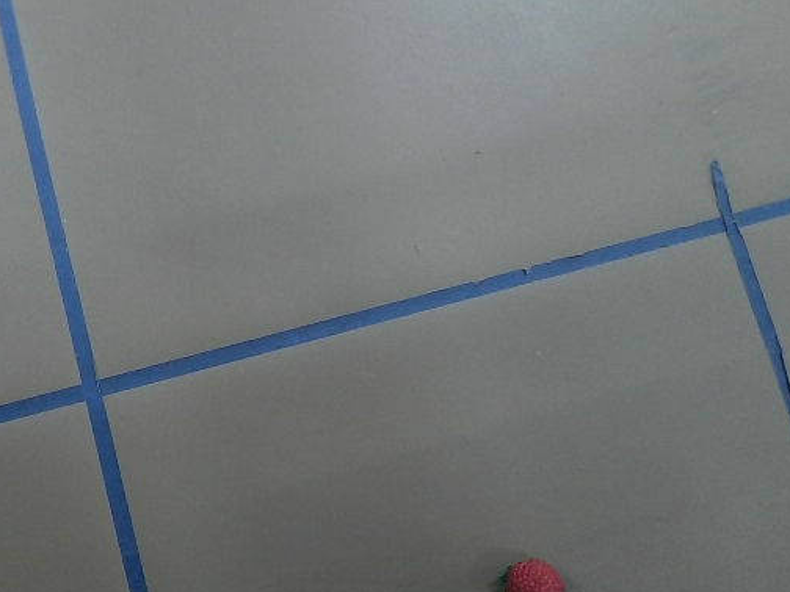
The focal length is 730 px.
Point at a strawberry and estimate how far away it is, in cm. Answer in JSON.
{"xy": [535, 588], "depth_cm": 38.7}
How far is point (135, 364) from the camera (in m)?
0.42
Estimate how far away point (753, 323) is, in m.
0.44
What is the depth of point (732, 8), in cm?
47.4
